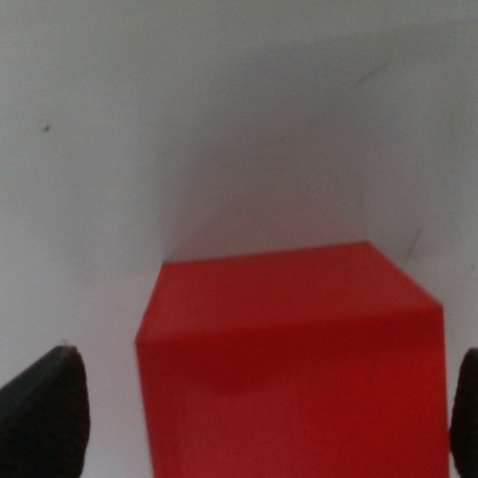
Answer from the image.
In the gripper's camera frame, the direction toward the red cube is up.
